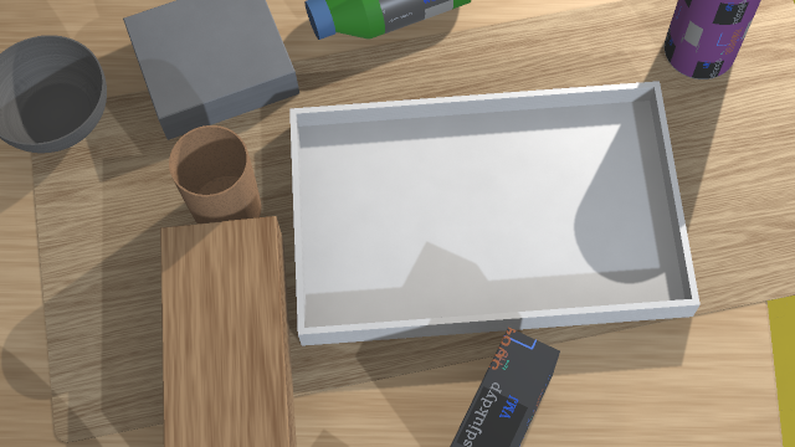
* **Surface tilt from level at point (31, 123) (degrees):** 0
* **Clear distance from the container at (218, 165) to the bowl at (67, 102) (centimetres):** 8
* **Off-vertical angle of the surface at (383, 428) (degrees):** 90
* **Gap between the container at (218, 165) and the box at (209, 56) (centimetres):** 4
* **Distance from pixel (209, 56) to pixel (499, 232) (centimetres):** 25
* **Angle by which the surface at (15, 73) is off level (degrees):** 61
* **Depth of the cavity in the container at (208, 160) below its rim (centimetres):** 7
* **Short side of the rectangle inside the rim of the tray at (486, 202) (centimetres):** 16
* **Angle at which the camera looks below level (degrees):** 66
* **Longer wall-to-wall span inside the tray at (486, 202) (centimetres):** 26
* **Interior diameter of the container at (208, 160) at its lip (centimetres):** 5
